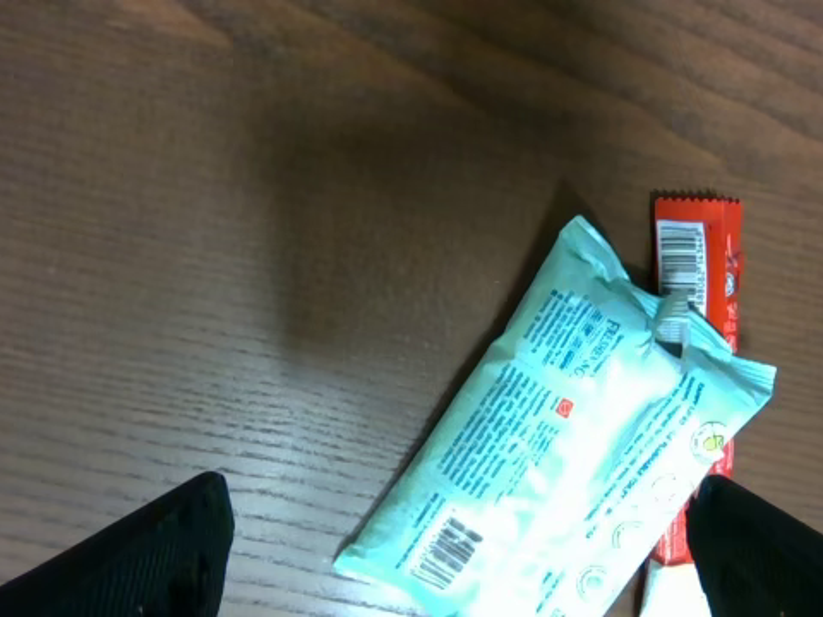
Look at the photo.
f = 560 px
To grasp the teal packet located at 573,448, the jaws have to slide right.
With the gripper as reference, the crinkled red packet located at 698,221 sits to the right.
Along the gripper's pointing direction, the crinkled red packet located at 698,221 lies ahead of the fingertips by 10.7 cm.
